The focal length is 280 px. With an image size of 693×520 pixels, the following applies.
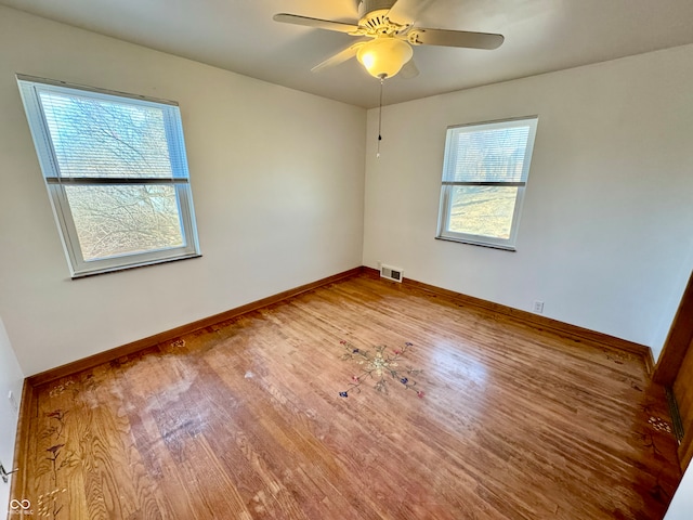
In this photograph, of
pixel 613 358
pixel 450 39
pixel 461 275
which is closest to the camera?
pixel 450 39

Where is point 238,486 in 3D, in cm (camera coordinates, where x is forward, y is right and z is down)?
(135, -53, 112)

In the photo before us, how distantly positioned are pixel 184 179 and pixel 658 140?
382cm

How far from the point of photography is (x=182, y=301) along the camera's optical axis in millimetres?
2592

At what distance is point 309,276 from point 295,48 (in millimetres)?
2478

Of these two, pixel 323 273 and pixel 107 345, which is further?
pixel 323 273

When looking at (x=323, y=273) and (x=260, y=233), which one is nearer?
(x=260, y=233)

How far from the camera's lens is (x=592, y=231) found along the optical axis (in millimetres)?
2463

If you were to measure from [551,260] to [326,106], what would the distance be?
302cm

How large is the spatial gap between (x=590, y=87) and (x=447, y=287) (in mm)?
2292

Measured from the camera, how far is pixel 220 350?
7.95ft

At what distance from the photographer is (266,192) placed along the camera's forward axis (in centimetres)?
302

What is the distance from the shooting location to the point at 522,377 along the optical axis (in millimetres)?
2131

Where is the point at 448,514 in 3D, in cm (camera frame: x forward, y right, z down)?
(125, 47, 116)

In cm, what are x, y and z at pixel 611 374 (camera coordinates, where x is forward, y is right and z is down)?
(217, 209, 90)

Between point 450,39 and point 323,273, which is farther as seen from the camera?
point 323,273

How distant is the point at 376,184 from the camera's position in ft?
13.1

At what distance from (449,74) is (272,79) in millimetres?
1683

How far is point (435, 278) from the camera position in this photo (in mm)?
3615

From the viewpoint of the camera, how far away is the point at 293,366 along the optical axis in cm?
223

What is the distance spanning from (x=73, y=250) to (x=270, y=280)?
1704 mm

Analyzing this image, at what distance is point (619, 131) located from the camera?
2223mm

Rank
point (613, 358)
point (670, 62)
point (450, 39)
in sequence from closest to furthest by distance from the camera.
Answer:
point (450, 39)
point (670, 62)
point (613, 358)
